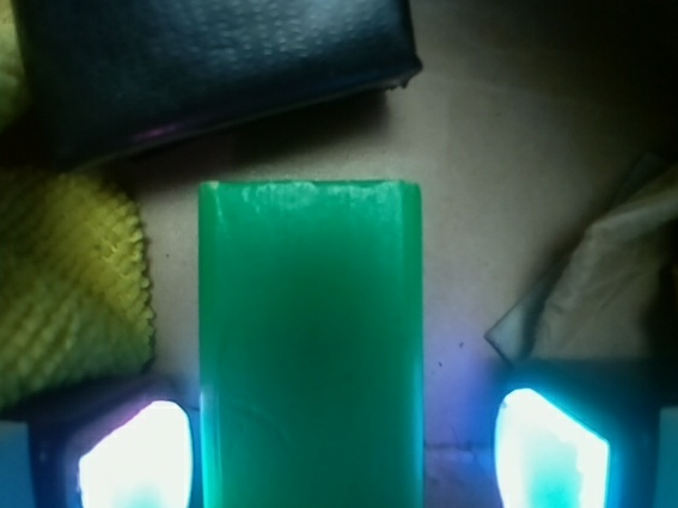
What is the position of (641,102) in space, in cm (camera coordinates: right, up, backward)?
(5.7, 2.9, -7.1)

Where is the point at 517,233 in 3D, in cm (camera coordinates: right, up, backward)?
(3.1, 0.4, -6.9)

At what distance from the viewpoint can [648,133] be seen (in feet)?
0.231

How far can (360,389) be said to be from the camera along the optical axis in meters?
0.048

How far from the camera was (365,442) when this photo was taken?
4.8 cm

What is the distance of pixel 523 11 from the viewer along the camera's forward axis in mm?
70

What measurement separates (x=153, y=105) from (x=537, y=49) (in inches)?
2.59

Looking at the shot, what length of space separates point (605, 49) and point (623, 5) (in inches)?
0.41

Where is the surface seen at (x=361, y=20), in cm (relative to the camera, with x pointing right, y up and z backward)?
(0.3, 2.7, -4.4)

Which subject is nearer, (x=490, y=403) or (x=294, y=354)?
(x=294, y=354)

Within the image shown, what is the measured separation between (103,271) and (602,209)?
0.085m

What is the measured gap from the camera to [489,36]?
6.9 cm

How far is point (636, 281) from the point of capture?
0.218 ft

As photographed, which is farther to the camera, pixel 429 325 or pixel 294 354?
pixel 429 325

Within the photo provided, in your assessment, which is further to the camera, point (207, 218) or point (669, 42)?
point (669, 42)

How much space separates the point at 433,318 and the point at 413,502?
0.029 m

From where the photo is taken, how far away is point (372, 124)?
68 millimetres

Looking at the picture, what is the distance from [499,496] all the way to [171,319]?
6.6 cm

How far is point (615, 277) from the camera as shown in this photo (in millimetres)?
65

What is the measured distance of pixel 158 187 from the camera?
6.6 centimetres
